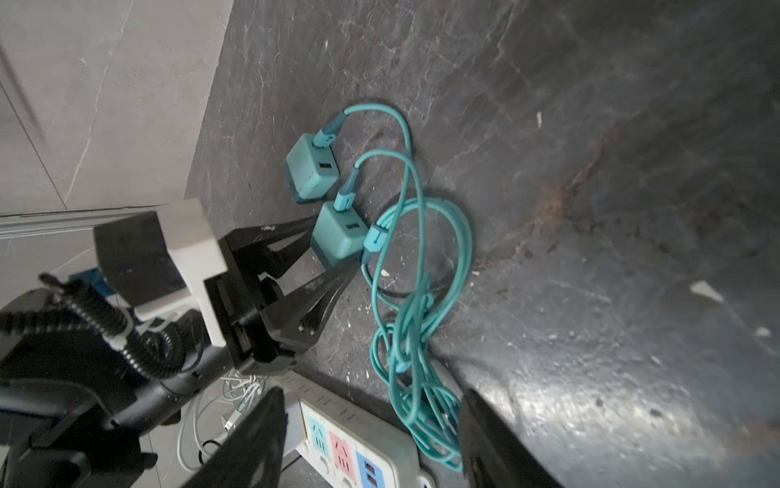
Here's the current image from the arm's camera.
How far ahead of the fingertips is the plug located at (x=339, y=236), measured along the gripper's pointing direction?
About 4.9 in.
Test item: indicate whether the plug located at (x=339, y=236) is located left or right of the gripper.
Left.
